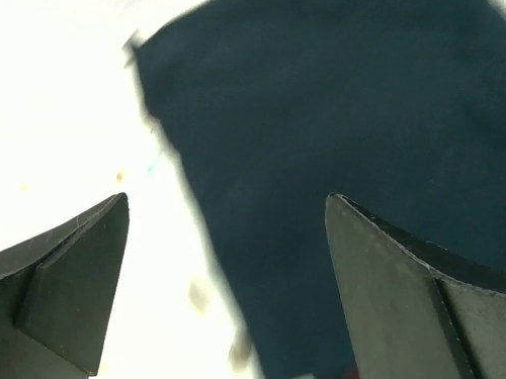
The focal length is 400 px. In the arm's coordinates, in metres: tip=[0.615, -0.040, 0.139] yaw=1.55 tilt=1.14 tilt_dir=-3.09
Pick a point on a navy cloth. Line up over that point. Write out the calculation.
Navy cloth: pixel (357, 72)
Where the gripper would land: (254, 226)
Gap right in the picture ~ 0.066 m
Gap up in the picture ~ 0.092 m
Picture right, in the arm's axes = (cos(yaw), sin(yaw)) = (cos(1.55), sin(1.55)) = (0.021, 1.000)
Picture up, in the arm's axes = (-sin(yaw), cos(yaw)) = (-1.000, 0.021)
Move = gap right * picture right + gap up * picture up = 0.066 * (0.021, 1.000) + 0.092 * (-1.000, 0.021) = (-0.091, 0.068) m
Target = tip + move = (0.615, -0.040) + (-0.091, 0.068) = (0.524, 0.028) m
Length of the move = sqrt((-0.091)**2 + 0.068**2) = 0.114 m
Lined up already (within 0.02 m)? 0.114 >= 0.02, so no
